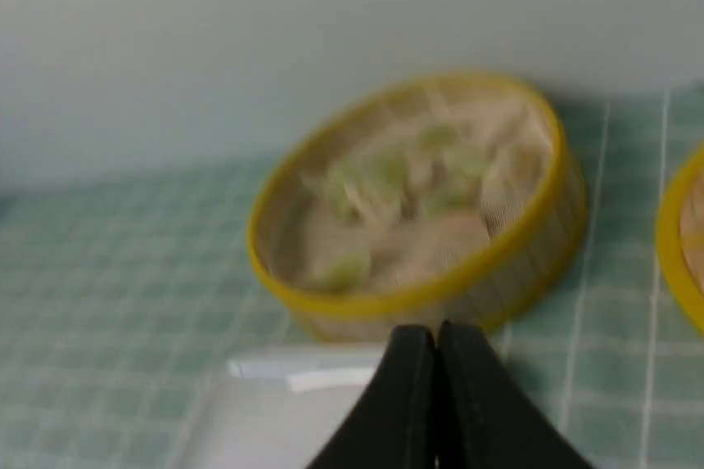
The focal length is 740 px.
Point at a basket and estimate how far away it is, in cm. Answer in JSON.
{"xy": [488, 287], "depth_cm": 48.4}
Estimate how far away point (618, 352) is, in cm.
46.0
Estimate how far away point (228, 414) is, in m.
0.535
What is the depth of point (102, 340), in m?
0.669
